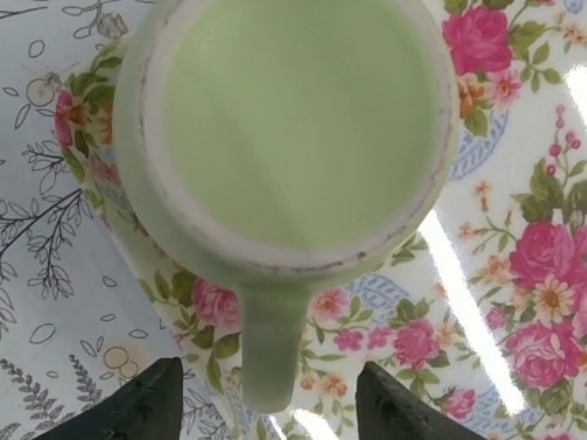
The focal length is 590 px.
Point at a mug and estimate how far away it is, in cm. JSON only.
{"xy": [279, 123], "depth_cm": 10.3}
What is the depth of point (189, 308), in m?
0.205
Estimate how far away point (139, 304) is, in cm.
21.0
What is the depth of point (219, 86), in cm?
10.1
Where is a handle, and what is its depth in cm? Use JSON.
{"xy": [275, 308], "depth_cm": 12.0}
